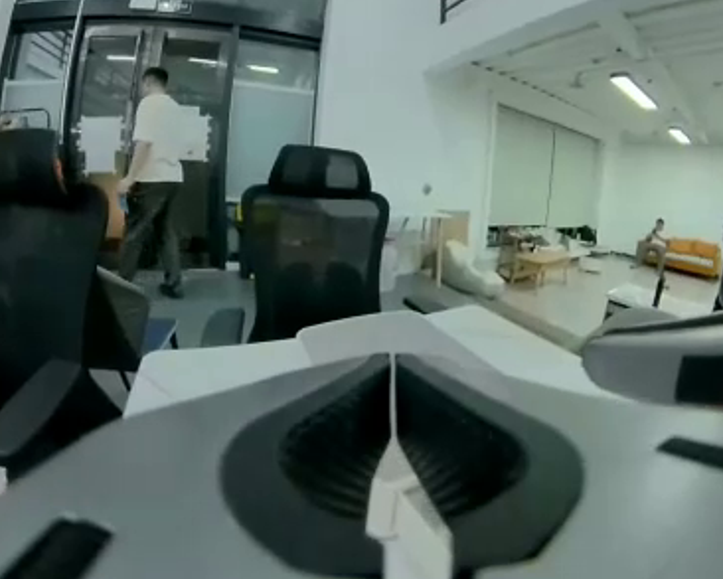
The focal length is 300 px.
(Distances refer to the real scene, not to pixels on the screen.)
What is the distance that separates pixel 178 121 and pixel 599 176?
6.699 meters

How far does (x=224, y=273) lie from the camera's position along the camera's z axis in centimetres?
294.3

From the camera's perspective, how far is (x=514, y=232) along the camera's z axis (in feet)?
13.105

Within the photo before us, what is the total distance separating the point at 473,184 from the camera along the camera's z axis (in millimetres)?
3465

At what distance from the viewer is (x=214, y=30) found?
80.45 inches

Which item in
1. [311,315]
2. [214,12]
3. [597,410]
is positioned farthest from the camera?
[214,12]

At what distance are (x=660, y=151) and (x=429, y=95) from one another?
4.895 m

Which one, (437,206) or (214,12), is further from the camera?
(437,206)

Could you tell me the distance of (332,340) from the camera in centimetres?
40.5

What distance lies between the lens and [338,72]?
2415mm

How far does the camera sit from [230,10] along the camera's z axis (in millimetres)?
1959

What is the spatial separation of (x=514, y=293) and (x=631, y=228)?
4025mm

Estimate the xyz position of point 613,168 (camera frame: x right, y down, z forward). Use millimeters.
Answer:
(5214, -2215, 4546)

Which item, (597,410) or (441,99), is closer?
(597,410)

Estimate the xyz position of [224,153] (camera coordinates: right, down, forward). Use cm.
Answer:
(-135.2, -123.7, 254.6)

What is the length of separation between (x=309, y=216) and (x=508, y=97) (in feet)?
12.726

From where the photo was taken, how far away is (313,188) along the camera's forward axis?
0.951 meters

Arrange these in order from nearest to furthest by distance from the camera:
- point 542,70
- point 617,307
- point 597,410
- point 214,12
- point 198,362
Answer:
point 597,410
point 198,362
point 617,307
point 214,12
point 542,70

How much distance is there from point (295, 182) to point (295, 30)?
2609 mm

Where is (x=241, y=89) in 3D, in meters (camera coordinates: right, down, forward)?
(-1.235, -1.873, 2.404)

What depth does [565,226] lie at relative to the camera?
4739mm

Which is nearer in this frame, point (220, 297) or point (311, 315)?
point (311, 315)

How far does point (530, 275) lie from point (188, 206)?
4208 mm
